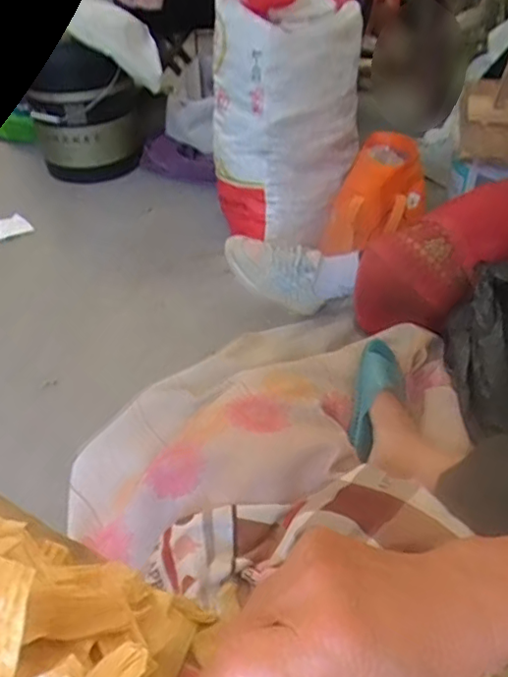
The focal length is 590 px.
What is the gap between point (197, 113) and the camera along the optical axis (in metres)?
1.343

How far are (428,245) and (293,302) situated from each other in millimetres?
263

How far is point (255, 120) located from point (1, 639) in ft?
3.535

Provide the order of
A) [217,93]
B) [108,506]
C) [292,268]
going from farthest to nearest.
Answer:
[217,93], [292,268], [108,506]

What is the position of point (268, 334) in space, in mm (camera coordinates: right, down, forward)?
(27, -7, 1089)

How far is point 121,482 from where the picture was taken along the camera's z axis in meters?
0.863

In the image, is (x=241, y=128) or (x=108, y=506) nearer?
(x=108, y=506)

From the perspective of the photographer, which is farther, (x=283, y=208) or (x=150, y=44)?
(x=150, y=44)

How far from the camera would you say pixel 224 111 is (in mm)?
1193

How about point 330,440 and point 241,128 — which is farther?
point 241,128

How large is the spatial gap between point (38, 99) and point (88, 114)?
16.1 centimetres

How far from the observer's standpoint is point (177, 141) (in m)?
1.489

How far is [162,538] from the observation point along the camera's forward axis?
72.9 cm

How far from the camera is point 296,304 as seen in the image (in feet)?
3.602

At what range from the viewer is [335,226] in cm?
114.4

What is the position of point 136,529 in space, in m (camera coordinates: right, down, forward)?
(-0.159, 0.257, 0.798)

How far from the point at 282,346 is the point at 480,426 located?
1.274 ft

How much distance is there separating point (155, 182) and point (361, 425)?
96.6 cm

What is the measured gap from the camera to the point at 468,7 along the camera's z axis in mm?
1665

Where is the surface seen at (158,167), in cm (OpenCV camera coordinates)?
(-25.3, -45.4, 155.0)

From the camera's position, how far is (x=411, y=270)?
106.3 cm

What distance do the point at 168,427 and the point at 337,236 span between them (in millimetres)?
512

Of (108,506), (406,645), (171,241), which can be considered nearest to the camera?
(406,645)
